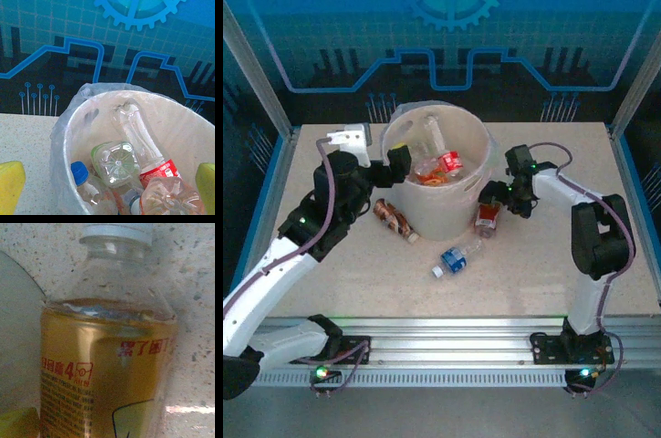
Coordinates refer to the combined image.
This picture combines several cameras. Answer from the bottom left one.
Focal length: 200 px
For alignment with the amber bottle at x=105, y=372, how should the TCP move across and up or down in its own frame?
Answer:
left by 10 mm, then up by 33 mm
